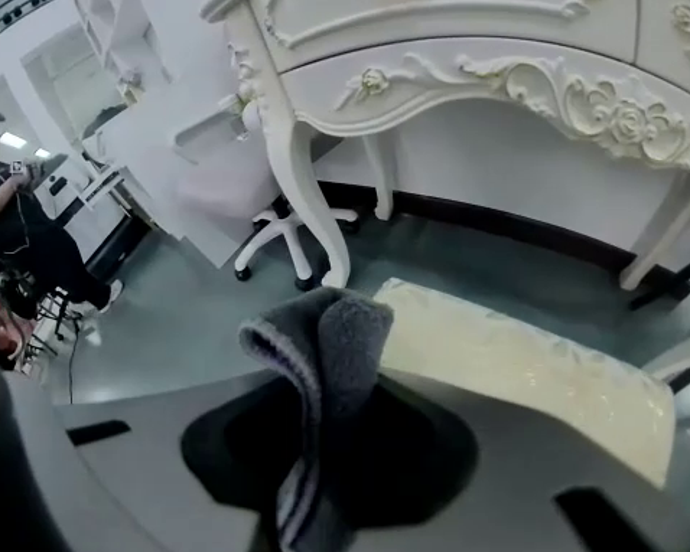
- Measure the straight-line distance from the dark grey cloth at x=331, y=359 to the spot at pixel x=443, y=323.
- My estimate is 0.124 m.
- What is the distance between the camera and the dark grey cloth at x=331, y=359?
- The dark grey cloth at x=331, y=359 sits about 0.081 m away.
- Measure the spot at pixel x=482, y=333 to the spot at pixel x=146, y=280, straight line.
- roughly 1.684 m
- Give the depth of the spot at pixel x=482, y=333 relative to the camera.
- Roughly 0.157 m.
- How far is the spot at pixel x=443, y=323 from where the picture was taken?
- Estimated at 0.170 m.
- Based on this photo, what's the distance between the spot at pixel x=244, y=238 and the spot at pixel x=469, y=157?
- Approximately 0.998 m.
